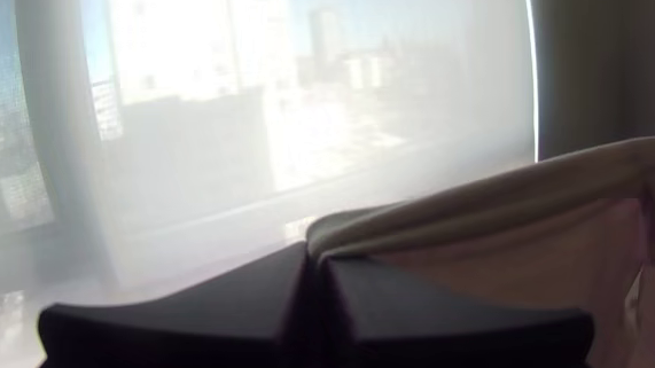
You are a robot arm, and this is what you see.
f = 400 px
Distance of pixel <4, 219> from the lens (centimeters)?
58.7 centimeters.
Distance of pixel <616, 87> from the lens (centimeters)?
107.7 centimeters.
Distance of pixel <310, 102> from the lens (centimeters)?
82.2 centimeters.
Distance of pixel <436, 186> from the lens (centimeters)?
103.0 centimeters.
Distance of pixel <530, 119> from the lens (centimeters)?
115.8 centimeters.
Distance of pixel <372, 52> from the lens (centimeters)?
85.8 centimeters.
